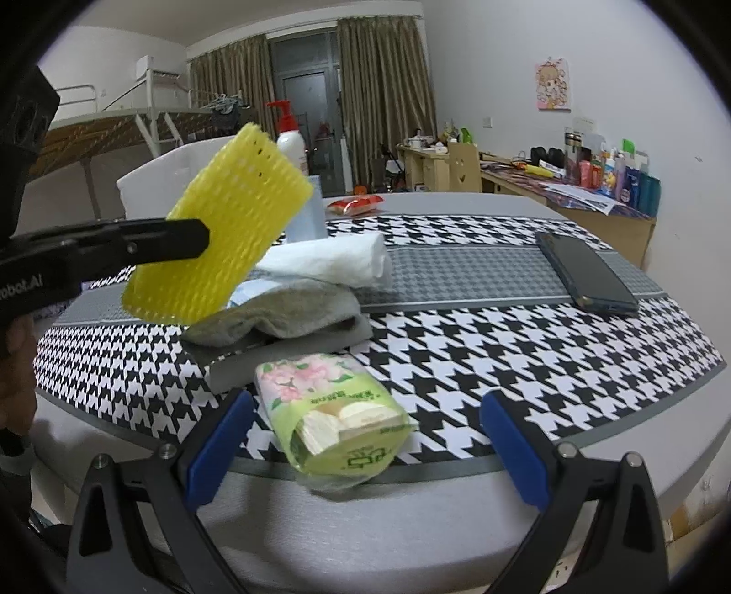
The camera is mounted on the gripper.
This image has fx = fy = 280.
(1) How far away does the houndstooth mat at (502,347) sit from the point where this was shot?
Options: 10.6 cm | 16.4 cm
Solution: 16.4 cm
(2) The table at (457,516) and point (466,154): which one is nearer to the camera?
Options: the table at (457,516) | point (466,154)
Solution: the table at (457,516)
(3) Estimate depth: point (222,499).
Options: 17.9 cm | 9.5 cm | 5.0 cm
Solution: 9.5 cm
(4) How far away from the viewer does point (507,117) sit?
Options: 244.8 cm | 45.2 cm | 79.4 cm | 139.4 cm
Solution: 139.4 cm
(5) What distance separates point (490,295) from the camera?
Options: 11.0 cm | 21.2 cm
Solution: 21.2 cm
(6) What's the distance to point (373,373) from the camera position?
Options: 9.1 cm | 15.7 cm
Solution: 15.7 cm
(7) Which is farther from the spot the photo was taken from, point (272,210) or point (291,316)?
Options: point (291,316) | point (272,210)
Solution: point (291,316)
